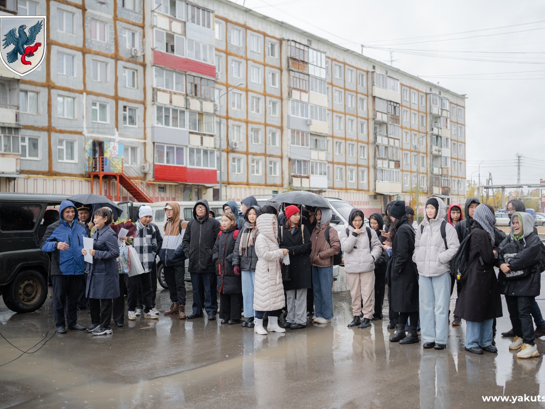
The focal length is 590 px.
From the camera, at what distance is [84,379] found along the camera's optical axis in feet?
21.5

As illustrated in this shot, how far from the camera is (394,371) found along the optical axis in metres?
6.50

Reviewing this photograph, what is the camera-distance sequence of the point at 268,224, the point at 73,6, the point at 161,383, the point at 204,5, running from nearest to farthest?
the point at 161,383
the point at 268,224
the point at 73,6
the point at 204,5

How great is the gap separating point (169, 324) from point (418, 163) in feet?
170

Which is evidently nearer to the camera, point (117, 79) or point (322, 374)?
point (322, 374)

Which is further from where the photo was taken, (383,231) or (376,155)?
(376,155)

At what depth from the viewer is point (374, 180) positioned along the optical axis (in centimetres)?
6611

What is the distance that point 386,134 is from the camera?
67.9 m

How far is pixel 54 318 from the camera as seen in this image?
1044 cm

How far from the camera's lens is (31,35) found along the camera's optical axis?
9149 mm

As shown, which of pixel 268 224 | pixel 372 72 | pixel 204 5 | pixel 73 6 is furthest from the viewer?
pixel 372 72

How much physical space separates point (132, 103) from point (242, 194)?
1224cm

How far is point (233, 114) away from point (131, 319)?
38.4m

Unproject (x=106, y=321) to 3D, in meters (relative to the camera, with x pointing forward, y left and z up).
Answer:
(9.15, 2.58, -1.82)

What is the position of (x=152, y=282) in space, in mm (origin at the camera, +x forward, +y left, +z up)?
(11399, 2325, -1501)

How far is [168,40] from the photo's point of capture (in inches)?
1666

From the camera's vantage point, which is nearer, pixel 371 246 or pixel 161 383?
pixel 161 383

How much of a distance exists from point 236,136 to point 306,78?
1110 centimetres

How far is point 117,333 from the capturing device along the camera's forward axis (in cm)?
923

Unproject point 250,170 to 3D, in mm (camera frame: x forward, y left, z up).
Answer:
(49519, 1816, 2853)

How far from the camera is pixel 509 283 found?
7.23 metres

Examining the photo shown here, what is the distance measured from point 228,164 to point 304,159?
997 cm

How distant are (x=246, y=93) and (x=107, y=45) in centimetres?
1373
